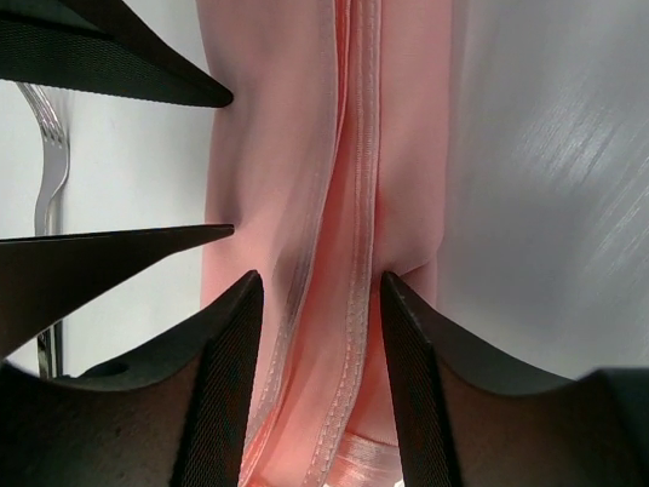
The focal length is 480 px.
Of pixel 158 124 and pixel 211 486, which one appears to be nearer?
pixel 211 486

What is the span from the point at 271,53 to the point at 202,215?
7.7cm

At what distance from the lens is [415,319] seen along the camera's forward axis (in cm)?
10.3

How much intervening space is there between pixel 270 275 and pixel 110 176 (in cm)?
11.7

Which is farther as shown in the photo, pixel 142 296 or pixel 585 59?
pixel 142 296

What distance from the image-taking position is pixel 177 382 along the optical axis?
0.226 feet

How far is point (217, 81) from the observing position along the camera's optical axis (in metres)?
0.16

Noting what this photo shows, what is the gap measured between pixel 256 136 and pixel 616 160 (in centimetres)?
10.7

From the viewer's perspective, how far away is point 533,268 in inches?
5.11

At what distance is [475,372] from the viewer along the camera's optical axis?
75 mm

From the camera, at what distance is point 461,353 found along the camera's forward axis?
0.09 meters

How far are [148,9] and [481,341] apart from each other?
7.25 inches

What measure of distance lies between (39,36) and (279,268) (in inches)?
3.65

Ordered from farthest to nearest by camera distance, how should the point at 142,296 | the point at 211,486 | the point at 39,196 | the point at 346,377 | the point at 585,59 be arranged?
the point at 39,196 → the point at 142,296 → the point at 346,377 → the point at 585,59 → the point at 211,486

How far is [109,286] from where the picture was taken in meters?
0.12

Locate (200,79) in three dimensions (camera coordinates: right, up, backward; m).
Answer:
(-0.040, 0.053, -0.151)

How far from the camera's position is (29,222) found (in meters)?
0.28

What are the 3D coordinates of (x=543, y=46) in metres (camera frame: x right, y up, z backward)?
(0.055, 0.050, -0.117)

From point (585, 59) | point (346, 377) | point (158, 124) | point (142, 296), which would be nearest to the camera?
point (585, 59)

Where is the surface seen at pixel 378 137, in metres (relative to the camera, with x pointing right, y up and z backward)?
(0.015, 0.030, -0.131)

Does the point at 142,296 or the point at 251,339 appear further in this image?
the point at 142,296

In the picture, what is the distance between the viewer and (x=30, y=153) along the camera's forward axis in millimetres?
267

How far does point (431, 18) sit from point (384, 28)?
0.042 ft
